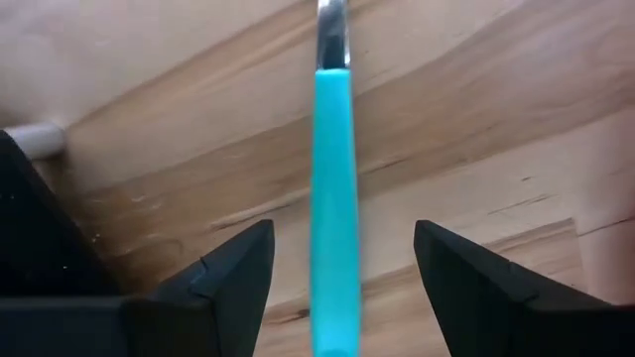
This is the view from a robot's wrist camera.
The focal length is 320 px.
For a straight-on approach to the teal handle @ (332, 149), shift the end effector 0.2 inches left and 1.2 inches up.
